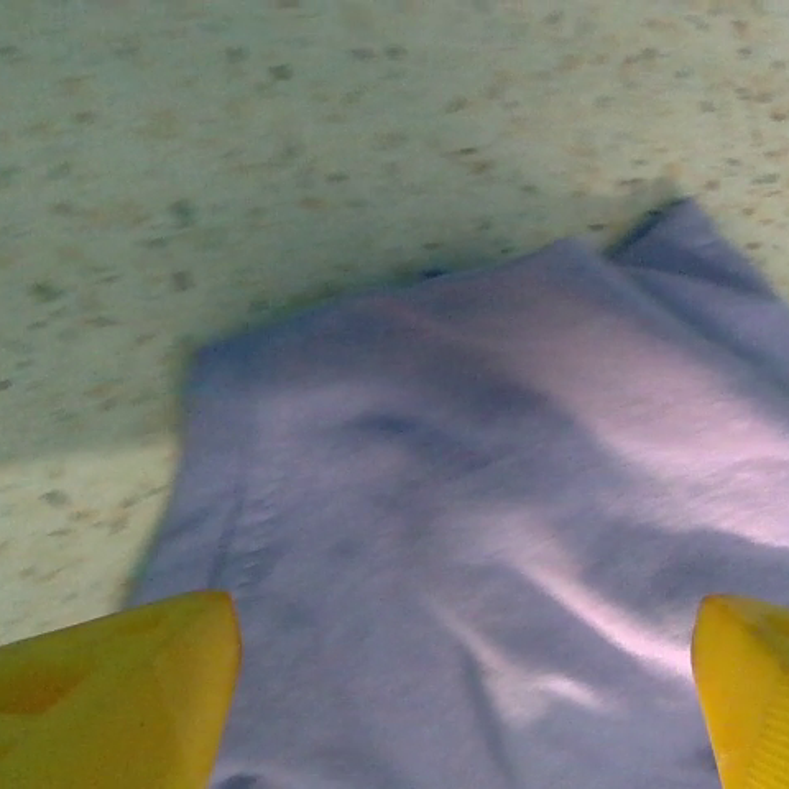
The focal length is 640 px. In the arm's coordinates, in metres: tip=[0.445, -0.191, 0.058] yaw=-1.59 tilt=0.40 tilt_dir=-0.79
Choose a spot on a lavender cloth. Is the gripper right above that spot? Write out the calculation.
Lavender cloth: pixel (467, 493)
Where the gripper would land: (407, 520)
Offset right in the picture: about 0.013 m
Offset up in the picture: about 0.005 m
Picture right, in the arm's axes = (cos(yaw), sin(yaw)) = (cos(-1.59), sin(-1.59)) = (-0.019, -1.000)
Picture up, in the arm's axes = (-sin(yaw), cos(yaw)) = (1.000, -0.019)
Move = offset right * picture right + offset up * picture up = 0.013 * (-0.019, -1.000) + 0.005 * (1.000, -0.019) = (0.005, -0.013) m
New position = tip + move = (0.445, -0.191) + (0.005, -0.013) = (0.450, -0.204) m
Length of the move = sqrt(0.005^2 + (-0.013)^2) = 0.014 m
Lined up (within 0.02 m)? 0.014 < 0.02, so yes
